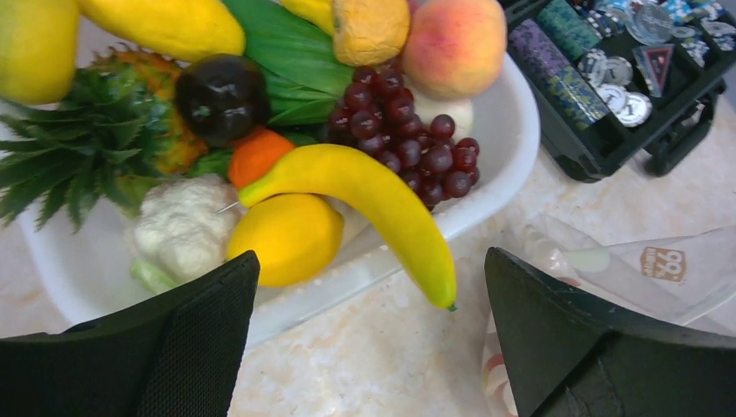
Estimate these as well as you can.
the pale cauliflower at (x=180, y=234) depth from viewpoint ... 26.1 centimetres.
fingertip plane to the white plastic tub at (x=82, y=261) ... 3.6 centimetres.
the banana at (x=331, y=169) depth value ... 24.8 centimetres.
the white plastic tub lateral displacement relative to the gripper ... 17.2 centimetres left.
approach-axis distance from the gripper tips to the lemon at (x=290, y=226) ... 7.0 centimetres.
